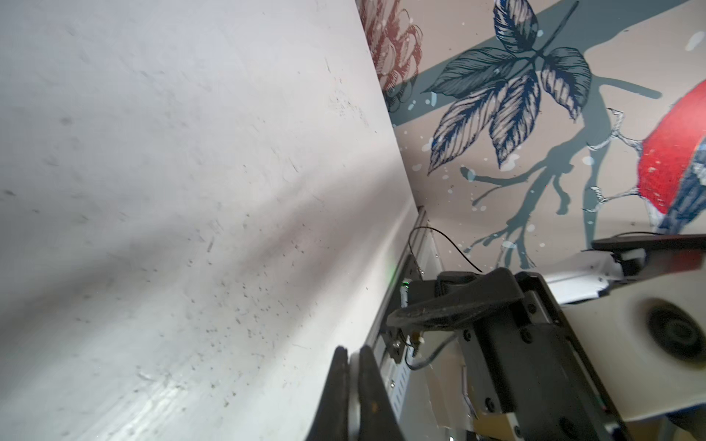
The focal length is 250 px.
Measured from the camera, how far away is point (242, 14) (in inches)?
9.63

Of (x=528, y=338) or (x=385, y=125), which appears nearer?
(x=528, y=338)

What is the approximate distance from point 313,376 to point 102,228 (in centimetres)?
20.2

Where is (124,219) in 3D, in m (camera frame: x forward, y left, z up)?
(0.141, 0.130, -0.003)

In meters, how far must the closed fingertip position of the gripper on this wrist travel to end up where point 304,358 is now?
0.168

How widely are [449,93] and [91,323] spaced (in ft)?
2.095

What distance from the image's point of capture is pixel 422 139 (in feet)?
2.052

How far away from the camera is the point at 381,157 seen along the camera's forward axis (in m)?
0.487

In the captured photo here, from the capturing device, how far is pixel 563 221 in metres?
0.562

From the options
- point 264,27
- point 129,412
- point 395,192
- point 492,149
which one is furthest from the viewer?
point 492,149

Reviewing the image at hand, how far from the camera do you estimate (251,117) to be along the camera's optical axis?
23.2 cm

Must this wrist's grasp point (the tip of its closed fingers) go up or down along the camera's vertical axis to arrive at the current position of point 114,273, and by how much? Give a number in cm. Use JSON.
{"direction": "up", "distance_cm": 2.1}

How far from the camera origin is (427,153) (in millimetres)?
634

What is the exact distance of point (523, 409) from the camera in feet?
0.474

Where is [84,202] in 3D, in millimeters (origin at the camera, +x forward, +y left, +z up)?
(129, 139, 6)

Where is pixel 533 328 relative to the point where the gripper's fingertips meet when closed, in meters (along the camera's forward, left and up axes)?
(0.048, -0.105, -0.010)

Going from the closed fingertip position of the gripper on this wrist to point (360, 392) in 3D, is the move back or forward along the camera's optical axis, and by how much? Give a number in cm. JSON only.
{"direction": "back", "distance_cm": 1.9}

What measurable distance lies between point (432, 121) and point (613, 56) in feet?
1.025

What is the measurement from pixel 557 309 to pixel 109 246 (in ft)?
0.830

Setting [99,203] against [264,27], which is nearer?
[99,203]

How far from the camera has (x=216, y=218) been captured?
188mm

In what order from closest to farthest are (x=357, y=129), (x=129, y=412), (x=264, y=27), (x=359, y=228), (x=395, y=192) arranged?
1. (x=129, y=412)
2. (x=264, y=27)
3. (x=359, y=228)
4. (x=357, y=129)
5. (x=395, y=192)

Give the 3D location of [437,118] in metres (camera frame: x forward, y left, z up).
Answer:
(0.591, -0.204, 0.215)

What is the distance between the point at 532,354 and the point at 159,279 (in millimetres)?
223

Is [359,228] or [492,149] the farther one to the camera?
[492,149]

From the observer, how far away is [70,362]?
0.381ft

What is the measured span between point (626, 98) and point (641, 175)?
143mm
